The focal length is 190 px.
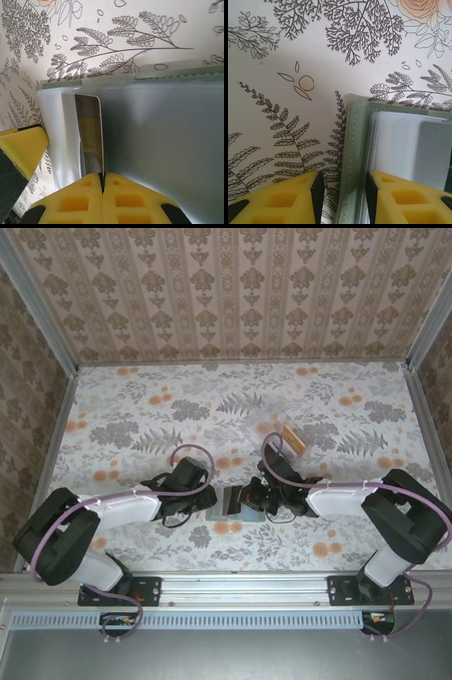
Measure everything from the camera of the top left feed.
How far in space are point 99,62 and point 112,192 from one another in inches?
2.74

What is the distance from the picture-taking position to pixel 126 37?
9.1 centimetres

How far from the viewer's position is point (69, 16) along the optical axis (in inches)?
4.44

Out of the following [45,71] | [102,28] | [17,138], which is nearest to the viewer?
[102,28]

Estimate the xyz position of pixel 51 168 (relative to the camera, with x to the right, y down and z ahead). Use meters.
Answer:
(-0.062, 0.058, 0.187)

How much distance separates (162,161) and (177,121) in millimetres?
21

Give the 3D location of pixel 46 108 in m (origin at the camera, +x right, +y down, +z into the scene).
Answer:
(-0.055, -0.003, 0.153)

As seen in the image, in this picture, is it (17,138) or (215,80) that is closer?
(215,80)

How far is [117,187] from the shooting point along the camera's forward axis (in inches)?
2.96

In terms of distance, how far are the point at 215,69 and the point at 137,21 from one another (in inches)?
1.58

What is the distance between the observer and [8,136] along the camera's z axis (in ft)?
0.406

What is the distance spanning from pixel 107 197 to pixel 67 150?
9.4 centimetres

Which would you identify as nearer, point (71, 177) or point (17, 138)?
point (17, 138)

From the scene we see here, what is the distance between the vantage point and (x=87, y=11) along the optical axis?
102 mm

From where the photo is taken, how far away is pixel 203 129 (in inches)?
2.88

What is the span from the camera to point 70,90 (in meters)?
0.127

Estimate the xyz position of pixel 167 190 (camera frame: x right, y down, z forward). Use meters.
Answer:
(0.027, 0.038, 0.091)

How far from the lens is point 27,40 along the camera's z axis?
154 millimetres

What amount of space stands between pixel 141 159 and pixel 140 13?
7.0cm

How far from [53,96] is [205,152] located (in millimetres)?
109

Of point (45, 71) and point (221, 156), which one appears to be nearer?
point (221, 156)

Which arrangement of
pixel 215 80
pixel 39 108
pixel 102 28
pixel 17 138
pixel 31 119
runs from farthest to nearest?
pixel 31 119 > pixel 39 108 > pixel 17 138 > pixel 102 28 > pixel 215 80

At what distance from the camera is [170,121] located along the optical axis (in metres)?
0.082
